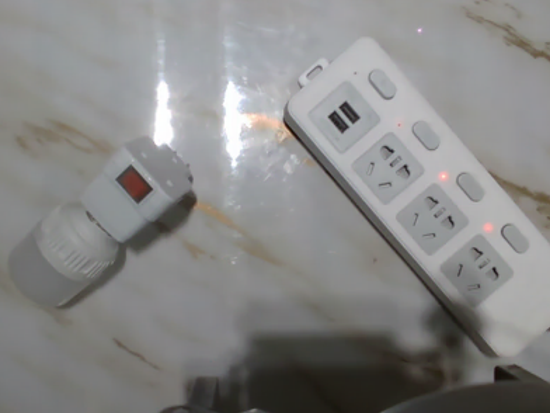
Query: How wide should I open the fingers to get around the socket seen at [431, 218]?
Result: 0.034 metres
